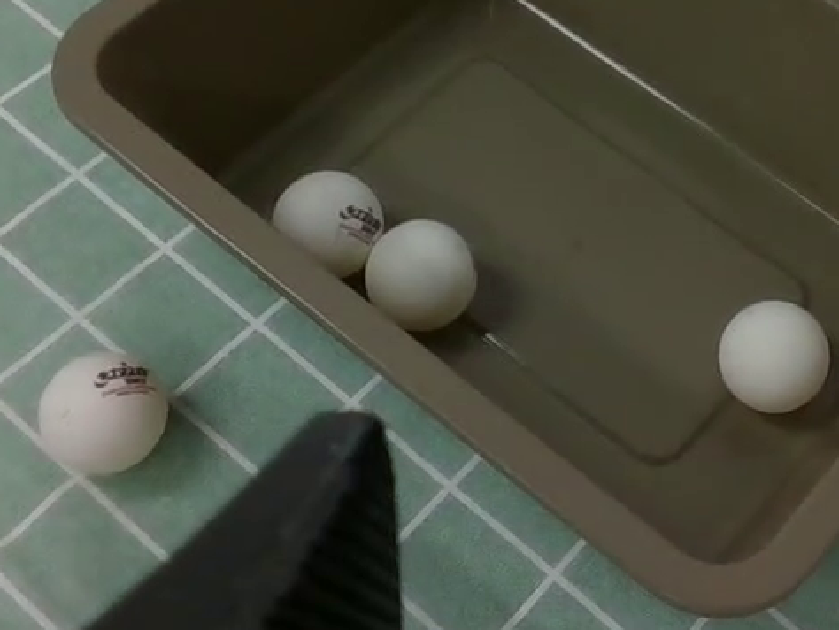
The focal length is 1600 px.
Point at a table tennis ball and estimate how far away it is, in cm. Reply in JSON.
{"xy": [772, 338], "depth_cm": 56.7}
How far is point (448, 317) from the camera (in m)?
0.58
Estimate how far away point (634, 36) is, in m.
0.66
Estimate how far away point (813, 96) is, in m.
0.62
